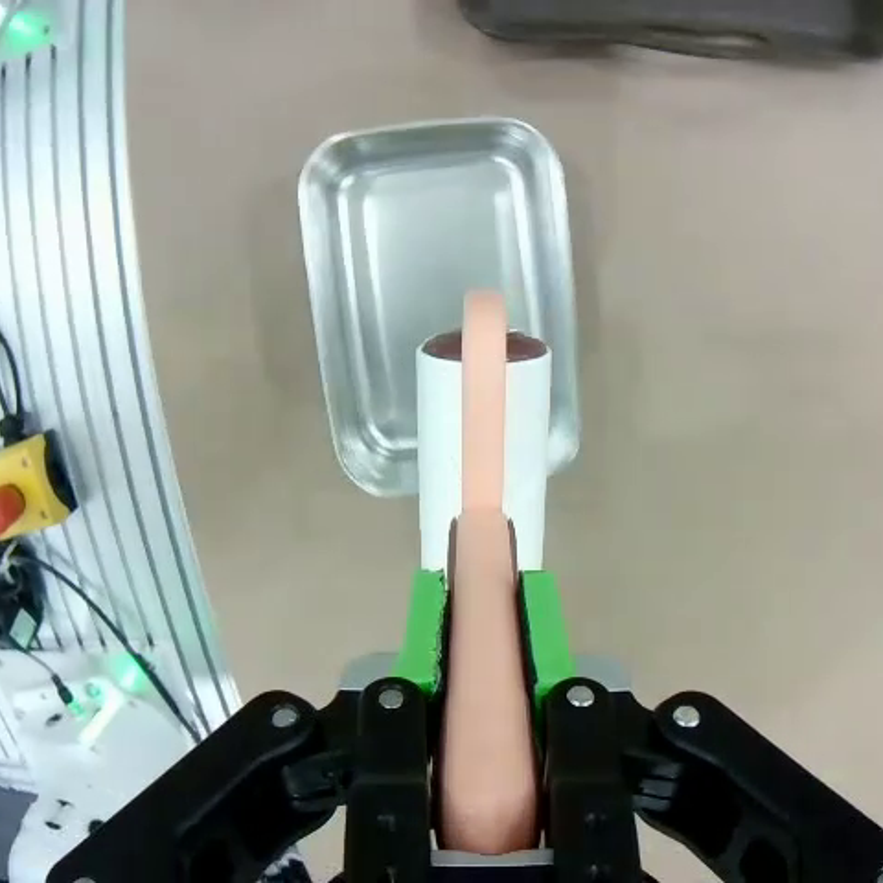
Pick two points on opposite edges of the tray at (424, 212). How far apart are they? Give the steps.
Actual size ≈ 12.9 cm
Opposite edges: (313, 321), (572, 288)
Apparent size = √((572 - 313)² + (321 - 288)²) = 261 px
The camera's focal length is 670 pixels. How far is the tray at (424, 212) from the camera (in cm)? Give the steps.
Distance = focal length × actual size / apparent size = 670 × 12.9 / 261 = 33.1 cm
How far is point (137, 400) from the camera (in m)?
0.510
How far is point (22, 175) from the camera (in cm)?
44.7
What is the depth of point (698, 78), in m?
0.347
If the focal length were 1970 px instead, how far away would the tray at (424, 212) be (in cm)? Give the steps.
Distance = focal length × actual size / apparent size = 1970 × 12.9 / 261 = 97.4 cm
